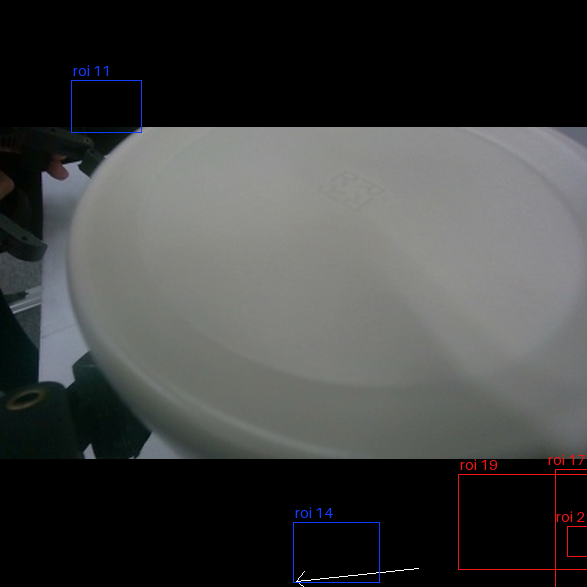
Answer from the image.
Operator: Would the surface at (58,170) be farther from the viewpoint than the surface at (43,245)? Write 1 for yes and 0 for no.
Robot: 1
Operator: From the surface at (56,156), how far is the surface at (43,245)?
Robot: They're about 10.0 cm apart.
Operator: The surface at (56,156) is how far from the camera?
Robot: The surface at (56,156) sits about 24.9 cm away.
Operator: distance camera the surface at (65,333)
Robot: I'd say 21.6 cm.
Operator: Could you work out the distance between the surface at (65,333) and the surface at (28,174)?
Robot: 14.6 cm
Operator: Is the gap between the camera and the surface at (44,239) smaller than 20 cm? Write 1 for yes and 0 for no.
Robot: 0
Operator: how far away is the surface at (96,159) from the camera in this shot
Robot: It's 26.4 cm away.
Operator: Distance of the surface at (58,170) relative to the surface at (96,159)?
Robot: About 3.0 cm.
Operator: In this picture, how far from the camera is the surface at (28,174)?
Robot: 25.2 cm from the camera.
